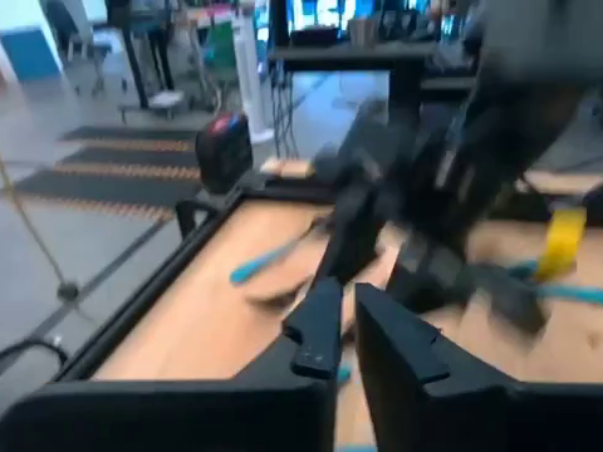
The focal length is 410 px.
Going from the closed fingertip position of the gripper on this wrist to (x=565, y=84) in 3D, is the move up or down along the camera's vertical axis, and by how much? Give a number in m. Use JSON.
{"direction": "up", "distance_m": 0.082}

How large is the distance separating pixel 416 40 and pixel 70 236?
199.4 cm

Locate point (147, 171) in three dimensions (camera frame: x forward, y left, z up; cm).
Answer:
(291.2, 108.2, 38.5)

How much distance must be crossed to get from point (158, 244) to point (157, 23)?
252.7 centimetres

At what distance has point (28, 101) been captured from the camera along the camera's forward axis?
4.938 metres

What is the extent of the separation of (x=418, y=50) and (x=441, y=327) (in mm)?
823

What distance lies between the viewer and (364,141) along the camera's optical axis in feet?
0.741

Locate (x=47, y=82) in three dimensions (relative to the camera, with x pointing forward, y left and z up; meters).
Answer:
(5.454, 3.336, 1.888)

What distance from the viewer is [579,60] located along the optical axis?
0.539ft

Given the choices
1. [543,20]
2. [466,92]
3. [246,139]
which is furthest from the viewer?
[246,139]

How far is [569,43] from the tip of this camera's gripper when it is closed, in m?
0.150

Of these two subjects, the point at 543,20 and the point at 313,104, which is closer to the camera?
the point at 543,20

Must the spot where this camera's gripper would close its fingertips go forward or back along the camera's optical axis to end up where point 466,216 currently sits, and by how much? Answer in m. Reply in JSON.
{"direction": "forward", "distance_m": 0.123}

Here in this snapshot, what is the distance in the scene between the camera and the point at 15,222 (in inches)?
94.99

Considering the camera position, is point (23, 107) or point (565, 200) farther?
point (23, 107)

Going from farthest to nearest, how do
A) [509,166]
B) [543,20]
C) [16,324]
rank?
[16,324], [509,166], [543,20]

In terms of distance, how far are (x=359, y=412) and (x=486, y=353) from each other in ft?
0.458

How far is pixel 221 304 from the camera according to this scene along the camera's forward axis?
473 mm

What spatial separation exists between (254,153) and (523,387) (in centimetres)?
301.6

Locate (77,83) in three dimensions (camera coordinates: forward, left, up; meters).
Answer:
(5.262, 2.841, 1.809)

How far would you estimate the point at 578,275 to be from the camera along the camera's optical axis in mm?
462

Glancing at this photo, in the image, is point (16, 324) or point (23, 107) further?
point (23, 107)

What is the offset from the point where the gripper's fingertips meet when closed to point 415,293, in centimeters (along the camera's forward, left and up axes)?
(10.8, -4.6, -1.6)

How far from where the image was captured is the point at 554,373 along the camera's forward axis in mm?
352

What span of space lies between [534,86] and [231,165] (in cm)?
243.9

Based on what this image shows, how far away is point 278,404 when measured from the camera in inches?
1.37

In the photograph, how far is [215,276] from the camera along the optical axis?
51.9 centimetres
